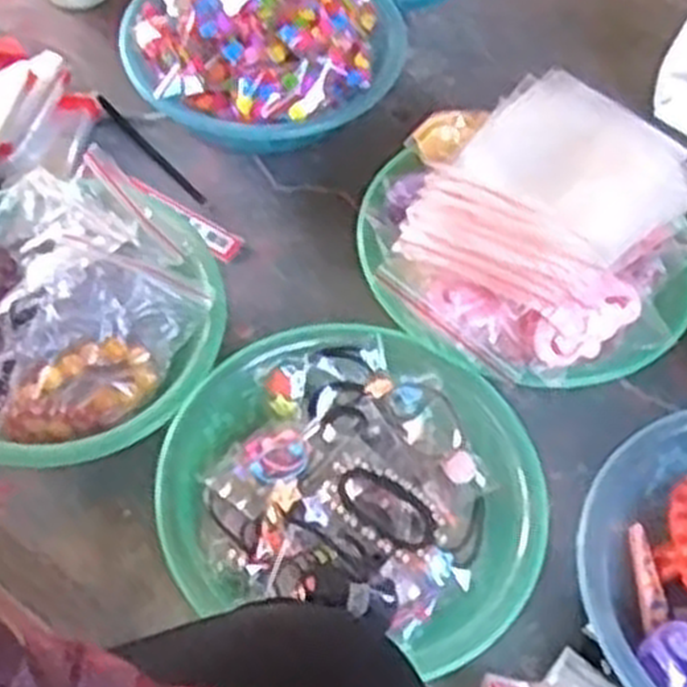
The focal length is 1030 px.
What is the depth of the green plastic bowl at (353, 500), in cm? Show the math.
Endpoints: (153, 500), (548, 500)
Actual span ≈ 25.9 cm
Apparent span = 548 - 153 = 395 px
Distance from the camera = focal length * actual span / apparent span = 1030 * 25.9 / 395 = 67.5 cm
